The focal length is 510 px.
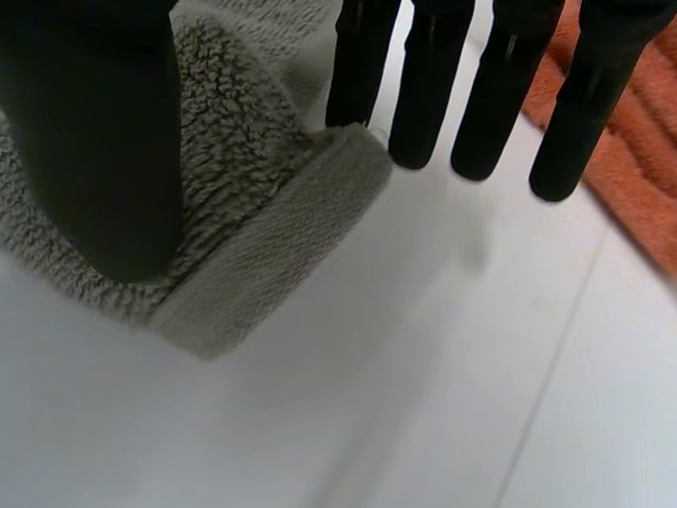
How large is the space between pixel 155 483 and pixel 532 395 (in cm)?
12.9

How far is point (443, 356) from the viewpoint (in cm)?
17.1

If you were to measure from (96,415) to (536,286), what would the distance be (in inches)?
6.34

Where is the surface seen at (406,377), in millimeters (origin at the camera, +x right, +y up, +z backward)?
(22, -39, -162)

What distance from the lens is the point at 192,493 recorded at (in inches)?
4.91

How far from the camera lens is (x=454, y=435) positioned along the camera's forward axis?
16.3 cm

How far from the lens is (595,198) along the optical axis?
0.243 meters

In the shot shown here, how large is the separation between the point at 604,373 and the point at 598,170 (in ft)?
0.306

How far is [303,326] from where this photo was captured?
15.3cm

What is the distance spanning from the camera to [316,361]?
150 mm

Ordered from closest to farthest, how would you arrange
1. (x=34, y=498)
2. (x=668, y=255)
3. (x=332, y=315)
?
(x=34, y=498) < (x=332, y=315) < (x=668, y=255)

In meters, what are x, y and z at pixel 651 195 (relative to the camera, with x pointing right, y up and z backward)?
(0.142, 0.027, -0.226)

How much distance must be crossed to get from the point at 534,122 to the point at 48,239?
0.211 meters

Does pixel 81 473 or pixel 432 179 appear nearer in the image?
pixel 81 473

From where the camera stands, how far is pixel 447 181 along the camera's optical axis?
0.204m

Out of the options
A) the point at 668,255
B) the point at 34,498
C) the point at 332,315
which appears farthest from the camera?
the point at 668,255

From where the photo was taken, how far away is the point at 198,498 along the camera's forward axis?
0.409 ft

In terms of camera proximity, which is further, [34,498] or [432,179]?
[432,179]

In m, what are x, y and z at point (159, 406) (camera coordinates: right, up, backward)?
(-0.044, -0.038, -0.128)

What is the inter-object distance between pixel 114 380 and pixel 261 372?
37 mm

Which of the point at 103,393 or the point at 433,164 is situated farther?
the point at 433,164

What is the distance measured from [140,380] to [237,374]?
0.024 metres

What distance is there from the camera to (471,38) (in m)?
0.252
